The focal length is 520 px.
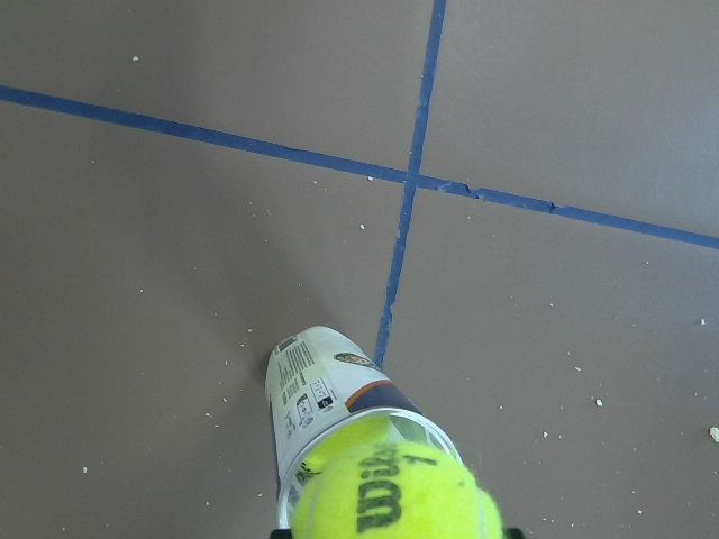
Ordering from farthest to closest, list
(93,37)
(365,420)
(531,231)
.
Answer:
(531,231) > (93,37) > (365,420)

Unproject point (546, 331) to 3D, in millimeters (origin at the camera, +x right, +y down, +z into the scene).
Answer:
(161, 52, 449)

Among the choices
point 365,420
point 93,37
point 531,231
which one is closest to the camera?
point 365,420

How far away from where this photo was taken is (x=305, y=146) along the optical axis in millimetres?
394

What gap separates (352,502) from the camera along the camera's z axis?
0.140 m

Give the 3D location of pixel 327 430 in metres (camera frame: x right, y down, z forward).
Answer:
(-0.015, 0.072, 0.237)

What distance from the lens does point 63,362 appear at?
0.371m

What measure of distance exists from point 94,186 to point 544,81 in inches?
14.06

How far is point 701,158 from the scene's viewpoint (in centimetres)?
46.6

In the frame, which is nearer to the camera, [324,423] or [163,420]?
[324,423]

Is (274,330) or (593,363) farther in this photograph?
(593,363)

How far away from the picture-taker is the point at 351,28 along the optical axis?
394 millimetres

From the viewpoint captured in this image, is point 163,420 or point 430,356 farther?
point 430,356

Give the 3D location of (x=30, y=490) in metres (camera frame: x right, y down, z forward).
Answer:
(-0.237, 0.158, 0.374)

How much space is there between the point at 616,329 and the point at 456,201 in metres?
0.189

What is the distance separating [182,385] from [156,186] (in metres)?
0.147

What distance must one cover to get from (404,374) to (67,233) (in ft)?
0.894

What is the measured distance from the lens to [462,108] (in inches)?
16.39

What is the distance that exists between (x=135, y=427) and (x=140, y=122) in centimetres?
22.1

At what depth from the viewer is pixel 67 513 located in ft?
1.248

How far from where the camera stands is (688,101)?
0.458 meters

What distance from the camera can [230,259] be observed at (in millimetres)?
389

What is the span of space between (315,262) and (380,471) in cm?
26.6
